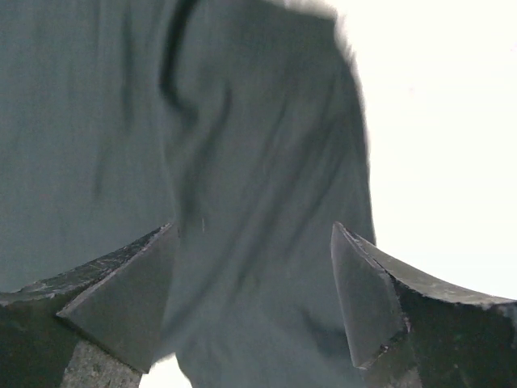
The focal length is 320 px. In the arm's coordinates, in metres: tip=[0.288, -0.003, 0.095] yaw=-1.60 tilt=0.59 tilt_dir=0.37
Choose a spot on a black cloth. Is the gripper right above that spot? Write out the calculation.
Black cloth: pixel (207, 115)
Where the gripper would land: (289, 178)
Gap right in the picture: about -0.062 m
Gap up in the picture: about 0.043 m
Picture right, in the arm's axes = (cos(yaw), sin(yaw)) = (cos(-1.60), sin(-1.60)) = (-0.029, -1.000)
Picture up, in the arm's axes = (-sin(yaw), cos(yaw)) = (1.000, -0.029)
Move = gap right * picture right + gap up * picture up = -0.062 * (-0.029, -1.000) + 0.043 * (1.000, -0.029) = (0.045, 0.061) m
New position = tip + move = (0.288, -0.003) + (0.045, 0.061) = (0.333, 0.058) m
Distance to move = sqrt(0.045^2 + 0.061^2) = 0.076 m
Lined up (within 0.02 m)? 0.076 >= 0.02, so no
